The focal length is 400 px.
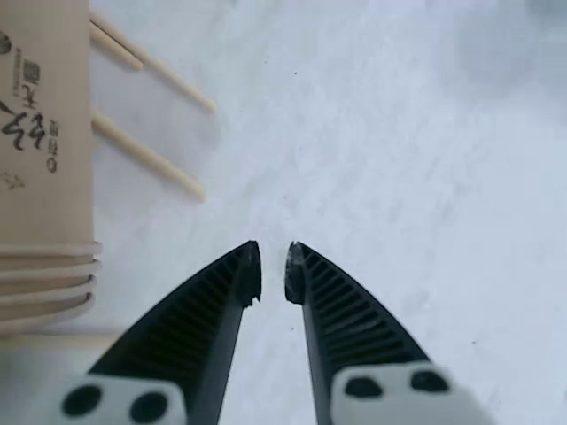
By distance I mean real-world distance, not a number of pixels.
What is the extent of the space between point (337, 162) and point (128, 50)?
0.381 feet

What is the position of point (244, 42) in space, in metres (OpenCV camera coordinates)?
(-0.024, -0.086, 0.202)

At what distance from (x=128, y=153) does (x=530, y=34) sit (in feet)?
0.87

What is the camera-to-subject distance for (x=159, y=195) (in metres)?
0.19

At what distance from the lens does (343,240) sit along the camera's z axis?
0.725 feet

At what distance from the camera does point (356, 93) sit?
0.22m

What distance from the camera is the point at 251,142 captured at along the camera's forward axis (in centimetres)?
20.5

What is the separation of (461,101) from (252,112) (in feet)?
0.43

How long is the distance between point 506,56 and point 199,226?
0.729 feet

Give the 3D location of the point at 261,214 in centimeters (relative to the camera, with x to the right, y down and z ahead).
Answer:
(-1.6, 0.1, 20.8)

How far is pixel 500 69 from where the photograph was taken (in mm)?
258

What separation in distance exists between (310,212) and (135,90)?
0.342 feet

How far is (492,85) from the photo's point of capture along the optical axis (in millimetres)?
255

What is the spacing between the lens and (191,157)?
19.6cm

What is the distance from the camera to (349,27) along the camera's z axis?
219 millimetres

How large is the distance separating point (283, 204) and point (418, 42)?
0.414 feet

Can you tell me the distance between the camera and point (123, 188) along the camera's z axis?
184 millimetres

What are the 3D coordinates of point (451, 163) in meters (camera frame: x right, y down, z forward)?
(0.097, -0.030, 0.243)
